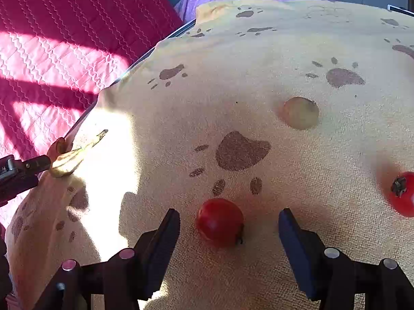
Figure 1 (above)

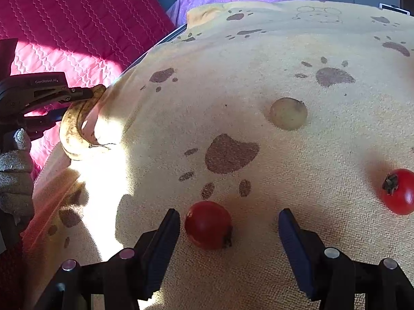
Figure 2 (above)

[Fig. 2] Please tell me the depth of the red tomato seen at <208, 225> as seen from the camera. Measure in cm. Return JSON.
{"value_cm": 11.3}
